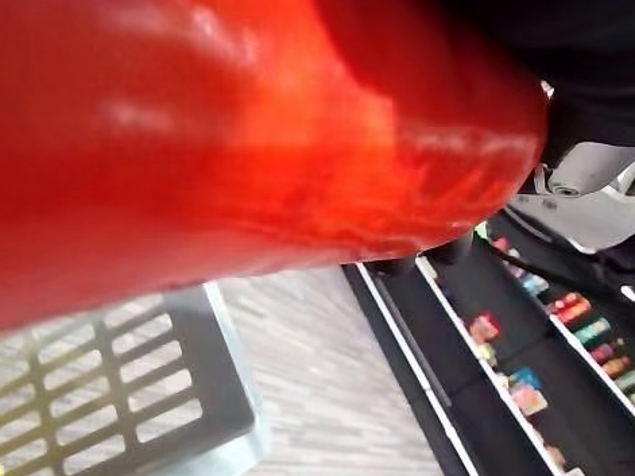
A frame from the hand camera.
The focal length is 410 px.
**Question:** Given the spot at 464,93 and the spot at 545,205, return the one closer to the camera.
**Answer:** The spot at 464,93, I think.

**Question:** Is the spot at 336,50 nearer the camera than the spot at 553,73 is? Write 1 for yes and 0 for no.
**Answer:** 1

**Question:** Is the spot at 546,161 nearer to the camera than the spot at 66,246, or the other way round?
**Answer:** The spot at 66,246, I think.

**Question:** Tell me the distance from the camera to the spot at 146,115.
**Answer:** Estimated at 5.2cm.

